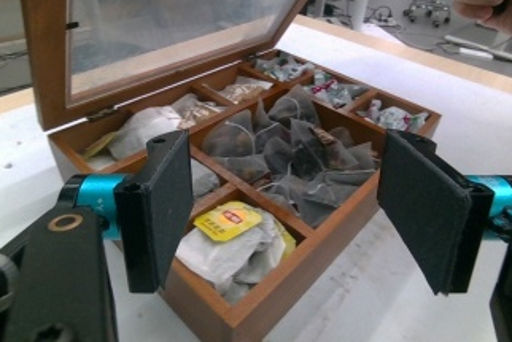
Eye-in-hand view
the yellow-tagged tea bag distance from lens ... 7.6 inches
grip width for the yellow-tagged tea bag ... 1.3 inches
